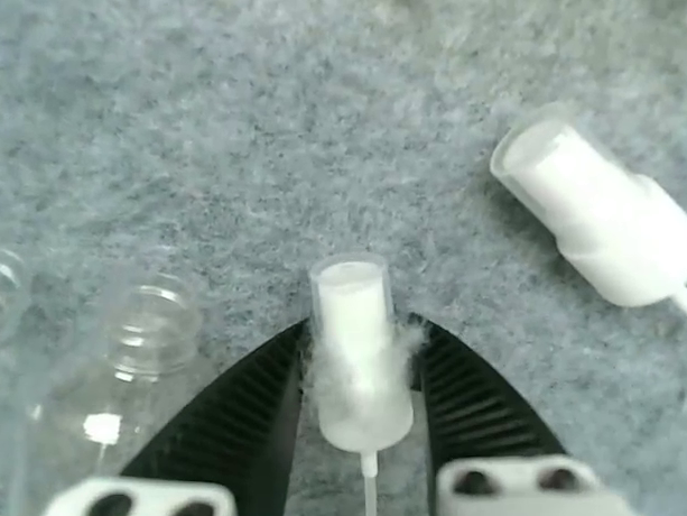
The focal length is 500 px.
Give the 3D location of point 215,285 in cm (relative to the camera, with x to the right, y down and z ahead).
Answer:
(-3.0, 0.6, 12.0)

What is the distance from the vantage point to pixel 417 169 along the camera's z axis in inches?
4.31

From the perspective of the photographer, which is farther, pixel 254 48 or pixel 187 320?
pixel 187 320

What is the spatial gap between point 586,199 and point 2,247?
125 millimetres

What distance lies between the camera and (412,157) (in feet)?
0.36

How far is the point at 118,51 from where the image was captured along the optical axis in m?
0.10

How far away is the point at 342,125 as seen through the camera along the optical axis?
4.18 inches

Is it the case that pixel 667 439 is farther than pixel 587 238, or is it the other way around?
pixel 667 439

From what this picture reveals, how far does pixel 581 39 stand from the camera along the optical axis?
10.0 cm

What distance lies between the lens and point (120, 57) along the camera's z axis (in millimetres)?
101

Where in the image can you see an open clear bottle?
(133,357)

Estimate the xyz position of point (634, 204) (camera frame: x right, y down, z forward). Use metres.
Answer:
(0.054, -0.010, 0.094)

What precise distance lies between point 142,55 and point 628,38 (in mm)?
96

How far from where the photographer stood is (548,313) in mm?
123

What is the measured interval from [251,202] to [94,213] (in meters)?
0.04

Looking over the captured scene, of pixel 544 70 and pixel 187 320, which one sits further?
pixel 187 320

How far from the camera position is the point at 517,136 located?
101 mm

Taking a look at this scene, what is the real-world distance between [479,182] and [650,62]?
1.59 inches
